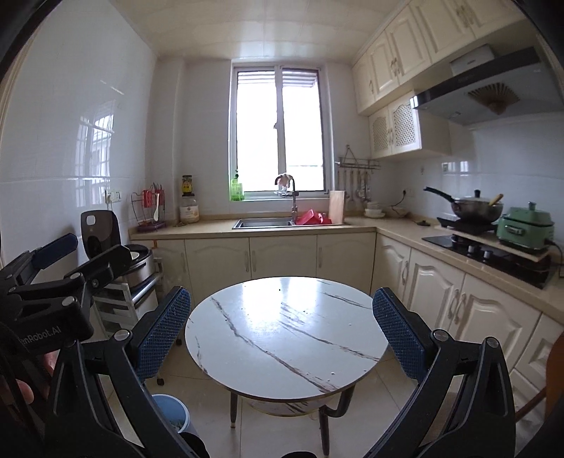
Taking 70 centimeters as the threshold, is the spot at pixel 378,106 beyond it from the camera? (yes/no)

Yes

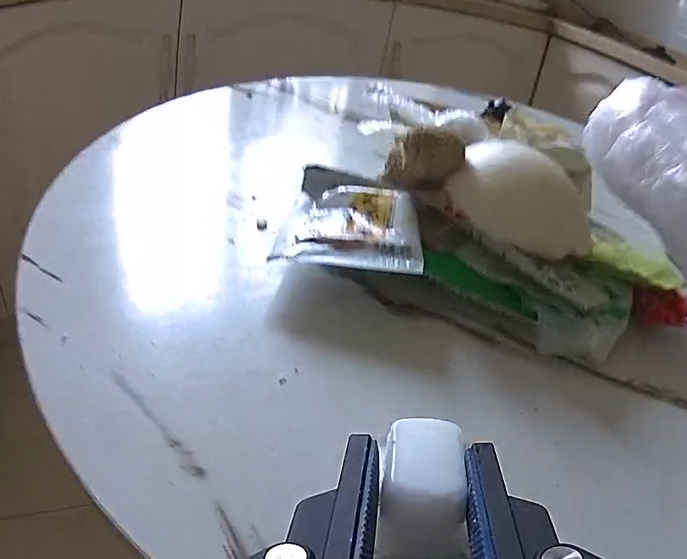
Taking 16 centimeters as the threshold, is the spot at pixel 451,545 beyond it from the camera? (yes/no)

No

